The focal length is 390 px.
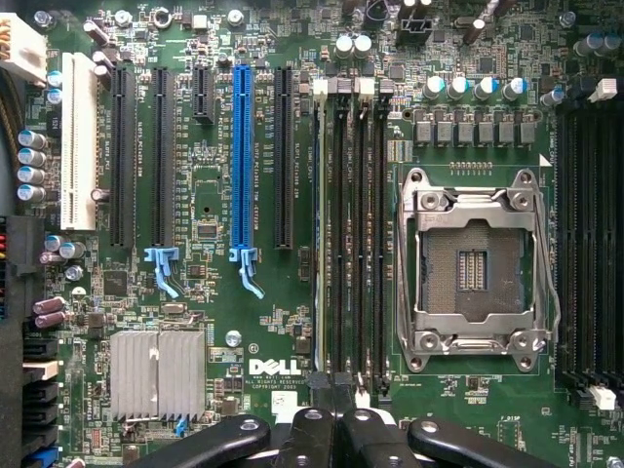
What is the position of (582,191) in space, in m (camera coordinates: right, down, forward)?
(0.140, -0.024, 0.197)

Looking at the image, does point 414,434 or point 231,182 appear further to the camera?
point 231,182

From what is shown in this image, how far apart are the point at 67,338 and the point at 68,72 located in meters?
0.135

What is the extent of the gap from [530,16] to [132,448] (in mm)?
309

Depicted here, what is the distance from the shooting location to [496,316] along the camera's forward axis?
0.193 metres

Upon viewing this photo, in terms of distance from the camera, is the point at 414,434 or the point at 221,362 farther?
the point at 221,362

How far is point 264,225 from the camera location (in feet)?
0.656

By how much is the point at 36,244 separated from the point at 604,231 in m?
0.289

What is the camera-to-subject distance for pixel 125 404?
0.190m

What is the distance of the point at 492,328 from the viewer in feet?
0.635

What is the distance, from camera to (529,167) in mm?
199

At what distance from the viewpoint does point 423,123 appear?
0.194m

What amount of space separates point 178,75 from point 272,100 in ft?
0.168

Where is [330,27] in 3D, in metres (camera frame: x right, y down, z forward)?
(0.010, -0.111, 0.200)

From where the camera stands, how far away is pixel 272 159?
0.657 feet

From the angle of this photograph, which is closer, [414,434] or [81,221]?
[414,434]

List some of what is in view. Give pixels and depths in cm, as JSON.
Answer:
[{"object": "CPU socket", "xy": [473, 259], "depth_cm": 19.6}, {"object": "motherboard", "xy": [224, 322], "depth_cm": 19.9}]

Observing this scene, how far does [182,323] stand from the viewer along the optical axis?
199 mm
